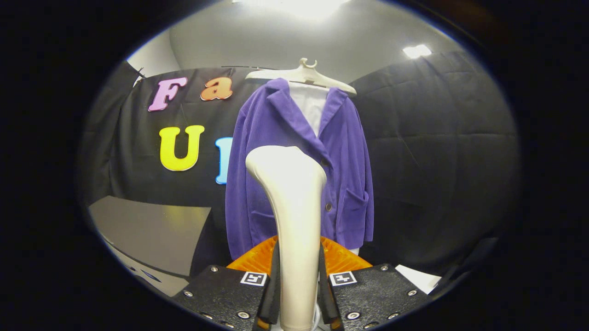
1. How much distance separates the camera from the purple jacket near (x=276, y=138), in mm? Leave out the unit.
347
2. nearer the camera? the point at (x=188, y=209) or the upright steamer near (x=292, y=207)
upright steamer near (x=292, y=207)
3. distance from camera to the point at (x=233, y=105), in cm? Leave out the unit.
85.5
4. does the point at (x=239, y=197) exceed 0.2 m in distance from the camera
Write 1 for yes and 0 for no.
1
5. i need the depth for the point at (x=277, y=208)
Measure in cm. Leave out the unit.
12.8
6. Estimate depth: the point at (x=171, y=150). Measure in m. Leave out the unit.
0.667
